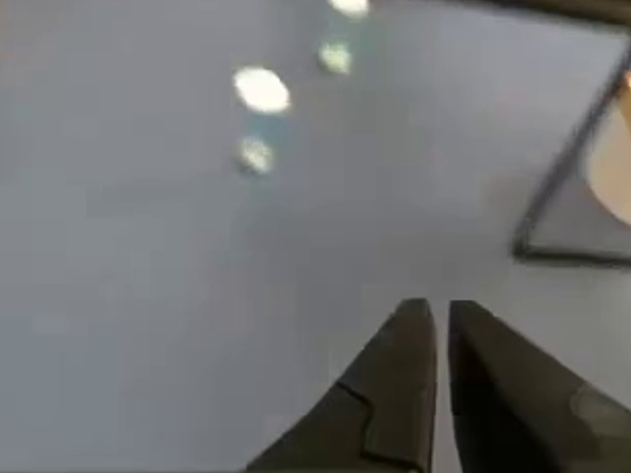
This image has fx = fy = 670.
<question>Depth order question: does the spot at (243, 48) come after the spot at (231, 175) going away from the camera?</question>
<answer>yes</answer>
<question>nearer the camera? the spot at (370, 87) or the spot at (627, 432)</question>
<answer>the spot at (627, 432)</answer>
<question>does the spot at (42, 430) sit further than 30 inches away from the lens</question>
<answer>no</answer>
